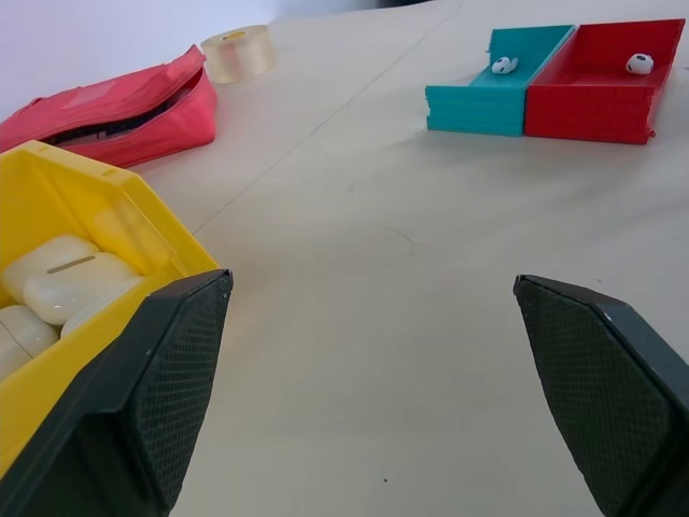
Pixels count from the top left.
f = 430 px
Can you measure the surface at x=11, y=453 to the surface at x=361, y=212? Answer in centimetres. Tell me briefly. The 3D distance between the surface at x=11, y=453 and the surface at x=361, y=212 comes to 22.6 cm.
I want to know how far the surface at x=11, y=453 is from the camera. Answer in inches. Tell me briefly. The z-distance from the camera to the surface at x=11, y=453 is 6.0 in.
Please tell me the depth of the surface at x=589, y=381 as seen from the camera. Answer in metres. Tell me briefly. Measured from the camera, the surface at x=589, y=381 is 0.072 m away.
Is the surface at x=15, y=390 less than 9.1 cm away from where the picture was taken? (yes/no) No
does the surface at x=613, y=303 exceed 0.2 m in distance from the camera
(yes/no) No
